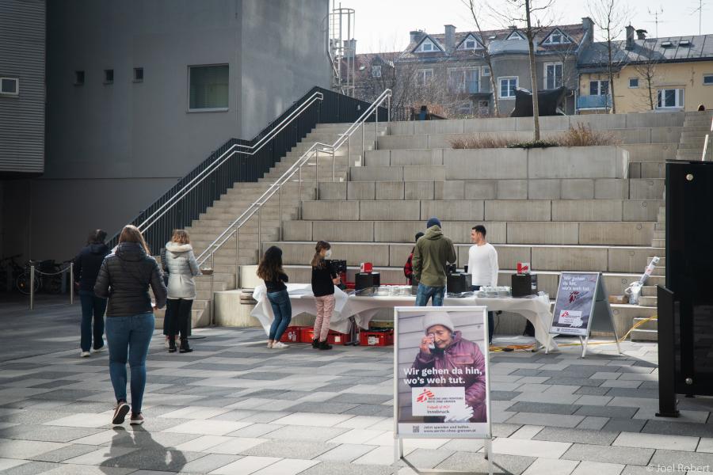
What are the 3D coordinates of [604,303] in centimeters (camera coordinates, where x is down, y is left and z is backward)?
(99, -371, -1289)

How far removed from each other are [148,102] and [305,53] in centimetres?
596

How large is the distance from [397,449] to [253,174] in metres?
17.5

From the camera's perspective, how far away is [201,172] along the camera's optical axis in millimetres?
21641

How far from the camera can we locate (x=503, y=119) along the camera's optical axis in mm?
24875

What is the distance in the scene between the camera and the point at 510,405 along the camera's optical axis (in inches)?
357

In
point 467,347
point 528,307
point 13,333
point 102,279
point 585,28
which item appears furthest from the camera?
point 585,28

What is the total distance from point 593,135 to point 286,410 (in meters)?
14.4

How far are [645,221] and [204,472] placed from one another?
1307cm

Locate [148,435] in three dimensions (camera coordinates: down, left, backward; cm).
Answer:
(183, 192, -798)

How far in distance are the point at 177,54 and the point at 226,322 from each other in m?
11.6

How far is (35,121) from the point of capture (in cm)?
2459

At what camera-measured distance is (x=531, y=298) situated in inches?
508

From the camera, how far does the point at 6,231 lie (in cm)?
2786

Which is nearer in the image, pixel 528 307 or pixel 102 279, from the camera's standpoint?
pixel 102 279

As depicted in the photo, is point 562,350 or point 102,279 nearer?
point 102,279

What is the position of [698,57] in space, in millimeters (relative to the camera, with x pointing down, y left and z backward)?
(-13143, -24929, -63000)

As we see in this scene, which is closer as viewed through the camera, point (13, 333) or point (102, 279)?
point (102, 279)

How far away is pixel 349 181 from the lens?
21000 millimetres

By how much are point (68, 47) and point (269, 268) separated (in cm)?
1665

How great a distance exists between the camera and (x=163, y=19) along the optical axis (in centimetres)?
2597

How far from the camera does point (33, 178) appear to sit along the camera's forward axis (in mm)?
27000

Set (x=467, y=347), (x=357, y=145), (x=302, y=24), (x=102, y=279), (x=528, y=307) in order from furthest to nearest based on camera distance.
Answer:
(x=302, y=24) > (x=357, y=145) > (x=528, y=307) > (x=102, y=279) > (x=467, y=347)
